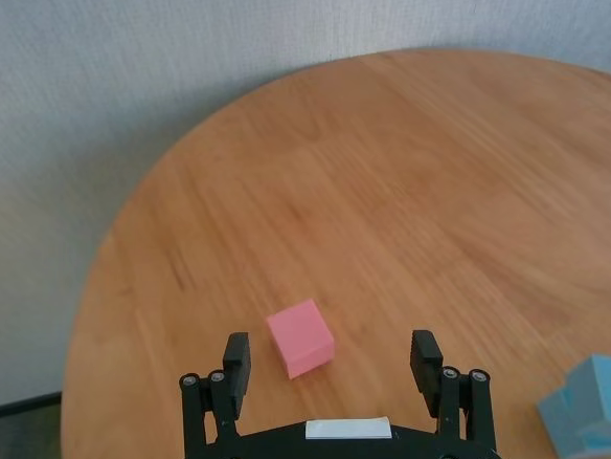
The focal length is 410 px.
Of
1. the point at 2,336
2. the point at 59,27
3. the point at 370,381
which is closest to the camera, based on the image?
the point at 370,381

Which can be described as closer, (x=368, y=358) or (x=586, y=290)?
(x=368, y=358)

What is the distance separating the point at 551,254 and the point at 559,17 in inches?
14.14

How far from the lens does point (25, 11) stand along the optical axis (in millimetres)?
362

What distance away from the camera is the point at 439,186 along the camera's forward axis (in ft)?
1.124

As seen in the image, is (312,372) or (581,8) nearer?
(312,372)

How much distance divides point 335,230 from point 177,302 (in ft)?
0.419

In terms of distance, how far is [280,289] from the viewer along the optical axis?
11.35 inches

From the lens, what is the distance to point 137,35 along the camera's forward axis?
39.9 centimetres

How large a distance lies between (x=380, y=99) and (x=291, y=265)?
0.714 ft

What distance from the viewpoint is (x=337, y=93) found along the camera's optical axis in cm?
42.8

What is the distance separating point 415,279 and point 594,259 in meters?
0.131

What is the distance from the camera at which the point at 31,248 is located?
1.914ft

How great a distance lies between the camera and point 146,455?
0.226 meters

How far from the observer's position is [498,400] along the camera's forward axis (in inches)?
9.32

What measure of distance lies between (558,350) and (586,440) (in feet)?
0.218

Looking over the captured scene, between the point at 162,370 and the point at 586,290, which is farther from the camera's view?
the point at 586,290

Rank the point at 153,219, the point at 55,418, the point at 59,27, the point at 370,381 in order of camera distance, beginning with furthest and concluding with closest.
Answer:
1. the point at 55,418
2. the point at 59,27
3. the point at 153,219
4. the point at 370,381

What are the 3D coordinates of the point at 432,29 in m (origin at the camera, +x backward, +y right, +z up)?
(-0.468, 0.145, 0.227)

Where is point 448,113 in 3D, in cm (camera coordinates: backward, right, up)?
(-40.1, 14.0, 11.3)

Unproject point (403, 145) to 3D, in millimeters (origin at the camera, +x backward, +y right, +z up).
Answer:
(-376, 89, 77)

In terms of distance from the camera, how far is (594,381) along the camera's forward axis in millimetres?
185

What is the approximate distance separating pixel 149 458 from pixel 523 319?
0.244 metres
